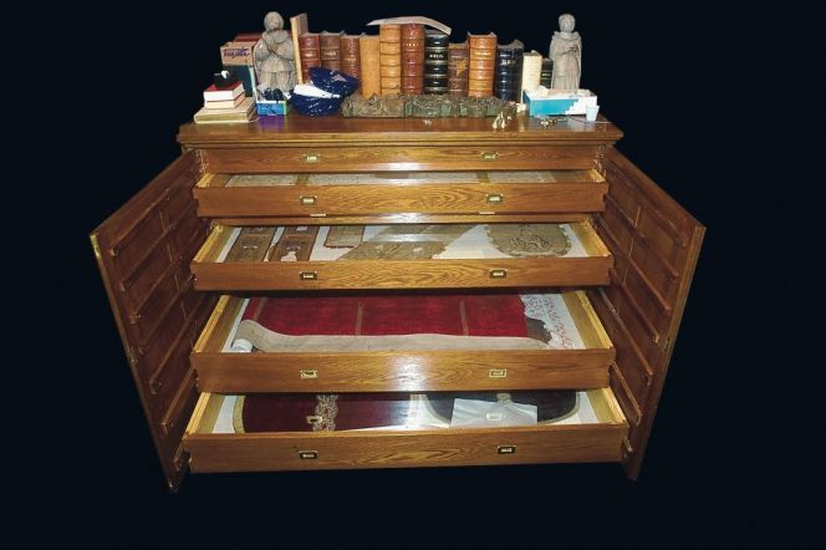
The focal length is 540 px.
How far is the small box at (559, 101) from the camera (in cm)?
262.1
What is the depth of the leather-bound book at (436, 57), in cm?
269.9
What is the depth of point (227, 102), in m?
2.535
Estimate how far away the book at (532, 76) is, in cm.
264.6
